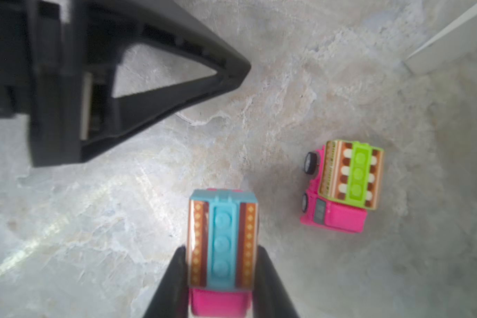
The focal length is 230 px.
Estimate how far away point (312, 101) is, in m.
0.154
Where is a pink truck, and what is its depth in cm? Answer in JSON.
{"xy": [345, 166], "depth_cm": 11.7}
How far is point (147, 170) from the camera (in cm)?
16.7
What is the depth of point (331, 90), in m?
0.153
